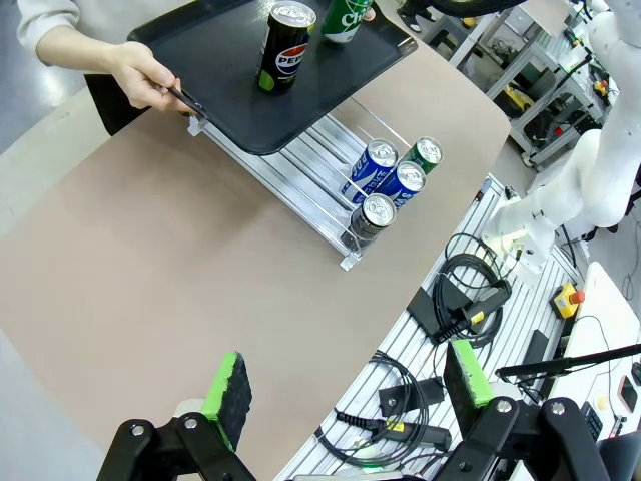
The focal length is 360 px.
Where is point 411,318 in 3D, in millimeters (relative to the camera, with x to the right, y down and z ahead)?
(201, 162, 777)

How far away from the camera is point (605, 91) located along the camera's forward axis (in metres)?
1.567

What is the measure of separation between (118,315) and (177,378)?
131mm

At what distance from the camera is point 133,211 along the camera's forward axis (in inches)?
21.17

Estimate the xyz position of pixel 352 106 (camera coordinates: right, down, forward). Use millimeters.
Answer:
(68, -294, 736)

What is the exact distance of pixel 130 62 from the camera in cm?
38.6

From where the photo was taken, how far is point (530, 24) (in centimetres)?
175.6

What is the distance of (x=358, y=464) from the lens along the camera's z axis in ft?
2.019

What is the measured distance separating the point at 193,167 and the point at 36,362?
0.421 metres

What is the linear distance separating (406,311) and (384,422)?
24.8 centimetres

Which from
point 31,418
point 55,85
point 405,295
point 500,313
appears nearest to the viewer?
point 405,295

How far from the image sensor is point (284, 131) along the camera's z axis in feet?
1.468

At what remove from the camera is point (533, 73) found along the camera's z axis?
7.216ft

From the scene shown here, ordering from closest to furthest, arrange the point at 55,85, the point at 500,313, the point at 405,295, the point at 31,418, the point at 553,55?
the point at 405,295 < the point at 500,313 < the point at 31,418 < the point at 55,85 < the point at 553,55

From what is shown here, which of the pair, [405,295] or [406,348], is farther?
[406,348]

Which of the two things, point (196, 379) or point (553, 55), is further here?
point (553, 55)

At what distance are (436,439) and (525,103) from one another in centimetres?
237.5

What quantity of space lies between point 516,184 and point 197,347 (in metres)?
2.280

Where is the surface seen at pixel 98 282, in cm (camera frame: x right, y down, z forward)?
(-34.2, 5.8, 48.8)

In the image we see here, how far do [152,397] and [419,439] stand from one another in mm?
517

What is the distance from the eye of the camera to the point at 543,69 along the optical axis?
2.290 meters

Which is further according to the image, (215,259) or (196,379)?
(215,259)

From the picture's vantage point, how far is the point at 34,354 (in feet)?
1.374
